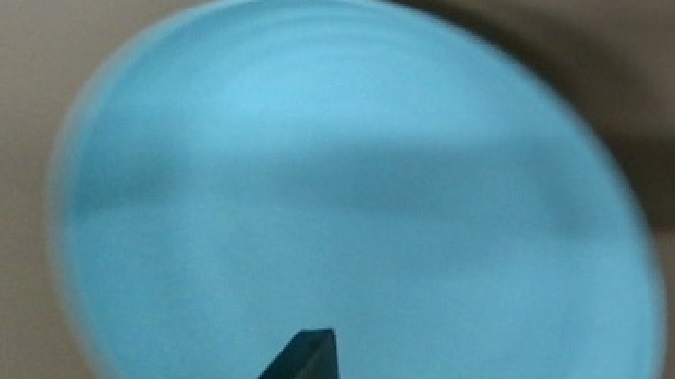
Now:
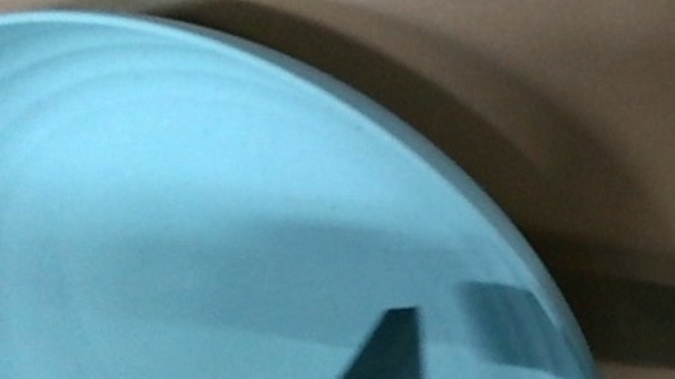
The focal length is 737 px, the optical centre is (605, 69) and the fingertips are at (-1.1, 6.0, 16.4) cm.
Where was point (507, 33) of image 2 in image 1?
[579, 6]
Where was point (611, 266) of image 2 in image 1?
[655, 161]
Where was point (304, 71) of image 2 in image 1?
[449, 26]
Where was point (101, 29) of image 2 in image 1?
[315, 4]
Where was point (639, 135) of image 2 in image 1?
[667, 72]
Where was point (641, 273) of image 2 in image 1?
[673, 166]
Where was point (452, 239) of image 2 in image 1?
[541, 143]
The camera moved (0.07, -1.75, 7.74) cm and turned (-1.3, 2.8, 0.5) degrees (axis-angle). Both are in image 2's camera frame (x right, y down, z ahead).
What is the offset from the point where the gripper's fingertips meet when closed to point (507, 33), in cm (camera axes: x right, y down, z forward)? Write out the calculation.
Match in image 1: (579, 6)
Lens distortion: small
With the camera's turn undone = (579, 6) rotated by (1.3, -2.8, -0.5) degrees = (542, -11)
Disparity in y = -11 − 33 = -44 px
Pixels from centre = -11 − 69 = -80 px
Depth = (focal length × move down − pixels from centre × move ahead) / disparity = (737 × (-1.75) − (-80) × 7.74) / (-44) = (-1289.75 − (-619.2)) / (-44) = -670.55 / (-44) = 15.2 cm
Right of the camera = (x − centre x) × depth / focal length = (507 − 605) × 15.2 / 737 = -2.0 cm
Down from the camera = (y − centre y) × depth / focal length = (33 − 69) × 15.2 / 737 = -0.7 cm
From the fingertips = (right, down, depth) − fingertips = (-2.0, -0.7, 15.2) − (-1.1, 6.0, 16.4) = (-0.9, -6.7, -1.2) cm
Is that point where the fingertips would close? no
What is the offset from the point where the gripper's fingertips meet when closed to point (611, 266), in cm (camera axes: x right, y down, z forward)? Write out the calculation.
Match in image 1: (655, 161)
Lens distortion: small
With the camera's turn undone = (655, 161) rotated by (1.3, -2.8, -0.5) degrees = (620, 144)
Disparity in y = 144 − 266 = -122 px
Pixels from centre = 144 − 69 = 75 px
Depth = (focal length × move down − pixels from centre × move ahead) / disparity = (737 × (-1.75) − 75 × 7.74) / (-122) = (-1289.75 − 580.5) / (-122) = -1870.25 / (-122) = 15.3 cm
Right of the camera = (x − centre x) × depth / focal length = (611 − 605) × 15.3 / 737 = 0.1 cm
Down from the camera = (y − centre y) × depth / focal length = (266 − 69) × 15.3 / 737 = 4.1 cm
From the fingertips = (right, down, depth) − fingertips = (0.1, 4.1, 15.3) − (-1.1, 6.0, 16.4) = (1.2, -1.9, -1.1) cm
Is that point where the fingertips would close? no
